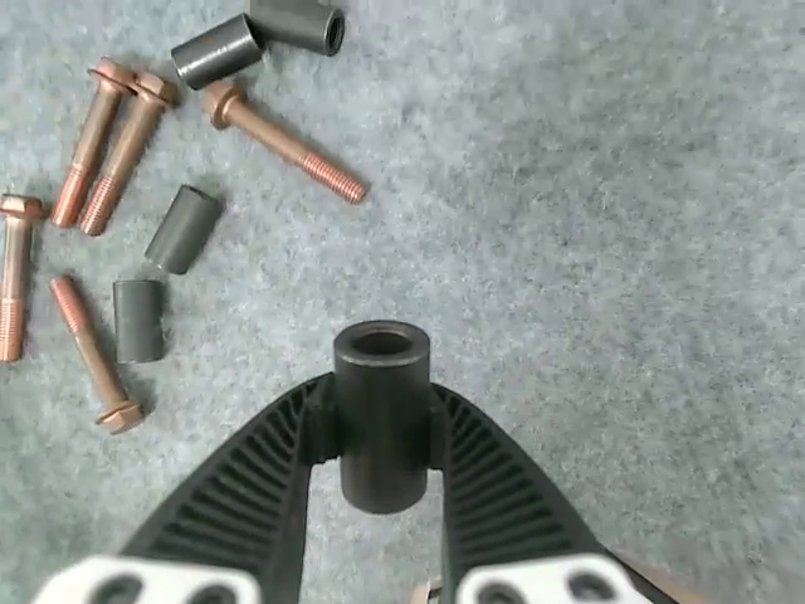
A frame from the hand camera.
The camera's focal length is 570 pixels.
Q: Could you tell me the width of the black sleeve? I need it in mm.
A: 19 mm
Q: From the image, estimate how long the black sleeve really is. I need it in mm.
A: 43 mm
